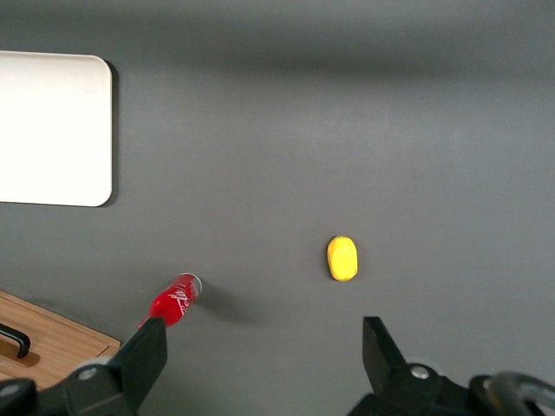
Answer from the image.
The flat pale cream-pink tray at [52, 130] sits 60 cm from the camera.
The range from the camera to the point at [227, 22] is 58 cm.
The estimated distance from the point at [227, 22] to the flat pale cream-pink tray at [52, 130] is 37 cm.
